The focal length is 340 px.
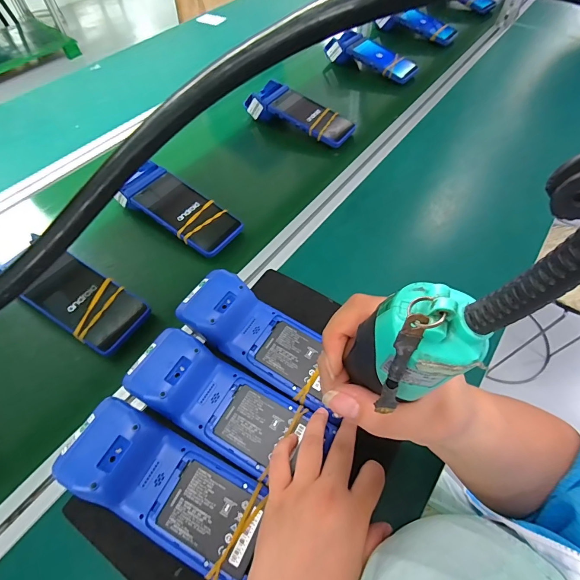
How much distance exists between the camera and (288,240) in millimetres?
523

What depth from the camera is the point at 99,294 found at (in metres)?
0.448

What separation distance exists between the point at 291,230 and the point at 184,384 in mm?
288

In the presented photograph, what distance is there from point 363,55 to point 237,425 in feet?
2.791

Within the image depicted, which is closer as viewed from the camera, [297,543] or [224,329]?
[297,543]

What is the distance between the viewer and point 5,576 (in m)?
0.320

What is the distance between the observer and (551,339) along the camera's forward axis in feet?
3.967

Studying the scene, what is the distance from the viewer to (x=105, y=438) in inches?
12.52

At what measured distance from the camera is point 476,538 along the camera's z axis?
24.8 centimetres

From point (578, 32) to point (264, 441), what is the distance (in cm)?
143.4

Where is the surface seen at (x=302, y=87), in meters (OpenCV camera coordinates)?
(0.033, -0.521, 0.878)

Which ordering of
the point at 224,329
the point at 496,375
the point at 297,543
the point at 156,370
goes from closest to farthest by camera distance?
the point at 297,543, the point at 156,370, the point at 224,329, the point at 496,375

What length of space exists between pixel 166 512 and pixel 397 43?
3.881 feet

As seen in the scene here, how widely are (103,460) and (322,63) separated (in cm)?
95.2

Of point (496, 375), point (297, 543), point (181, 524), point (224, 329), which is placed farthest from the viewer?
point (496, 375)

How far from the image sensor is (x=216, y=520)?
1.004 feet

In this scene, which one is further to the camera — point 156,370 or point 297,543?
point 156,370

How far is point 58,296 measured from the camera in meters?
0.761

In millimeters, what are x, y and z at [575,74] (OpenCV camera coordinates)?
(830, -625, 993)

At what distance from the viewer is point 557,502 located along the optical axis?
0.869 ft

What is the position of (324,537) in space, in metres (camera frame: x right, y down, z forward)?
(0.026, 0.184, 0.254)

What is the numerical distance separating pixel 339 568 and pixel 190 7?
2801mm

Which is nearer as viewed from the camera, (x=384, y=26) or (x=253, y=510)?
(x=253, y=510)
